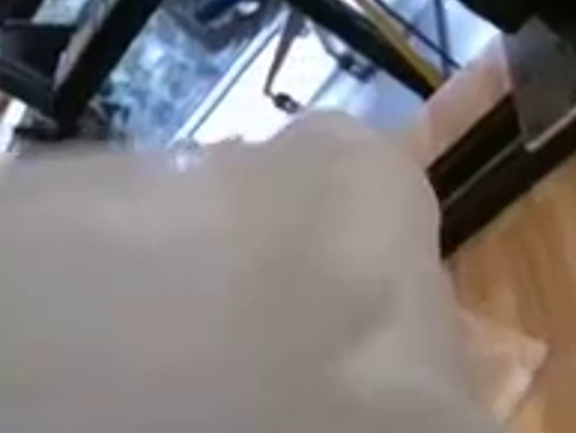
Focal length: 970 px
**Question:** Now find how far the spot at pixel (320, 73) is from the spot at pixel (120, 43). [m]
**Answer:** 1.16

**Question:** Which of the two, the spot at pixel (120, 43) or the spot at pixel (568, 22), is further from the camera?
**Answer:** spot at pixel (120, 43)

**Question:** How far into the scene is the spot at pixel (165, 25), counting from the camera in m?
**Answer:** 3.36

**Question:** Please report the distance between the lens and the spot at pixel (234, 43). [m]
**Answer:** 3.22

